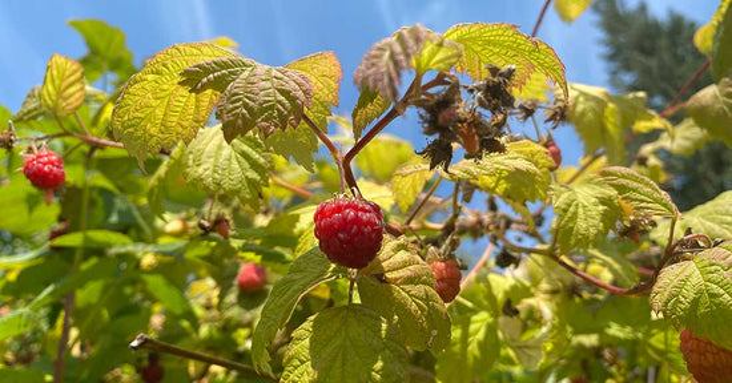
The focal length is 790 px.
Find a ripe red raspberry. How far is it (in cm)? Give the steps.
Location: (349, 230)
Edges: (326, 201), (370, 261)
Span in pixels = √((370 − 326)² + (261 − 201)²) = 74 px
Physical span ≈ 2.2 cm
Distance from the camera = focal length × physical span / span in pixels = 790 × 2.2 / 74 = 23.5 cm
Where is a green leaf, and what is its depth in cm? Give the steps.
Location: (505, 53)
Edges: (445, 35), (563, 71)
Span in pixels = √((563 − 445)² + (71 − 35)²) = 123 px
Physical span ≈ 3.9 cm
Distance from the camera = focal length × physical span / span in pixels = 790 × 3.9 / 123 = 25.0 cm
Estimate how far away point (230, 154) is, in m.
0.341
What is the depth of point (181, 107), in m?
0.271
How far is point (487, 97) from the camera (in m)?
0.234
